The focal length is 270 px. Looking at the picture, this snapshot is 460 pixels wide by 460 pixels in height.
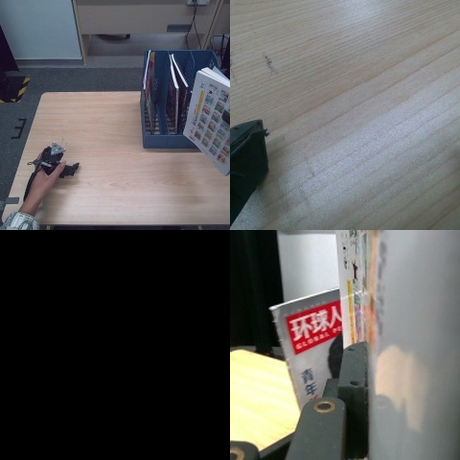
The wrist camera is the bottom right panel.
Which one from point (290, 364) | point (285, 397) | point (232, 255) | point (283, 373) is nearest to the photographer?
point (290, 364)

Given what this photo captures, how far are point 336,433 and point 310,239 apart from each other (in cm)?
182.8

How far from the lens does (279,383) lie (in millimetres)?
669

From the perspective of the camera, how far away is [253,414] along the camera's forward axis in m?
0.56

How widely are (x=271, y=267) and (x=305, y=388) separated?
1.48 metres

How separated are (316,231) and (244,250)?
45.0 cm

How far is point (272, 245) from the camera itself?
161.9 centimetres

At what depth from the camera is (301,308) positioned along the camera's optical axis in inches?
13.45

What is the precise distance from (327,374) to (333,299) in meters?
0.11

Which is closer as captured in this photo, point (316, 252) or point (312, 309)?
point (312, 309)

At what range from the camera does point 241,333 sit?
188.1 centimetres

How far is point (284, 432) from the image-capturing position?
51.6cm

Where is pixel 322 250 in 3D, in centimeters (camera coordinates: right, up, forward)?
(-13.8, 60.7, 173.1)

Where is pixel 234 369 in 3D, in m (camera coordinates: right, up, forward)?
(-0.294, -0.066, 0.738)

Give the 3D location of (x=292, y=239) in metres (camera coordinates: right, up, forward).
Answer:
(-0.348, 0.707, 1.818)

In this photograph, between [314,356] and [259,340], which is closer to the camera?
[314,356]

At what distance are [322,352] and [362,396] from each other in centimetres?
28.1

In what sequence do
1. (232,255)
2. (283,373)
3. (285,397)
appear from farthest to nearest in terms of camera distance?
(232,255)
(283,373)
(285,397)

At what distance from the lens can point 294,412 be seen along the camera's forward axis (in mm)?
567

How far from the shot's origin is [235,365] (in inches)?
29.79

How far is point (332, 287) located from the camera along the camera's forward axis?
1.80 m

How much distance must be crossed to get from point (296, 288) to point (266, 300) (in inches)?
10.35

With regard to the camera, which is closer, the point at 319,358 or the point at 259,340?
the point at 319,358
